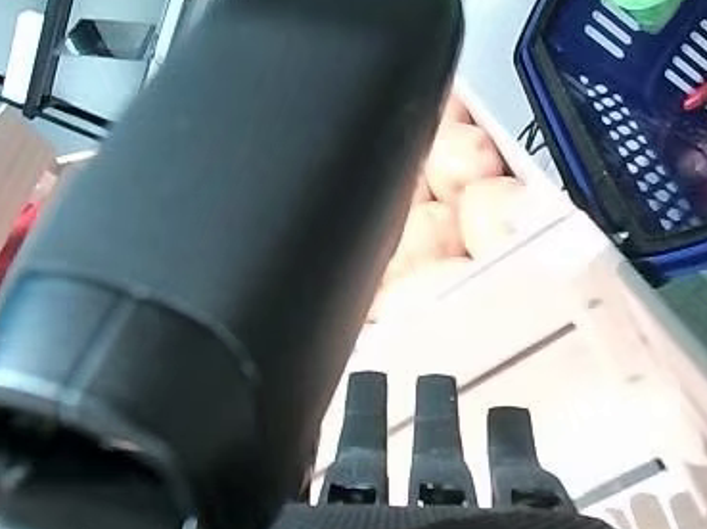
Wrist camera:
**Question:** Tell me the distance from the viewpoint to pixel (566, 267). (in centimeters) Answer in JSON.
**Answer:** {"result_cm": 32.3}

**Question:** Tell me the distance from the viewpoint to pixel (31, 92). (in centimeters) Answer in JSON.
**Answer:** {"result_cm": 203.1}

**Question:** Tell me the distance from the viewpoint to pixel (161, 345). (in centimeters) Answer in JSON.
**Answer:** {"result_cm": 5.6}

**Question:** Tell me the distance from the viewpoint to pixel (140, 121). (in centimeters) Answer in JSON.
**Answer:** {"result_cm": 7.0}

**Question:** Tell me the distance from the viewpoint to pixel (554, 35). (in centimeters) Answer in JSON.
**Answer:** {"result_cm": 69.0}

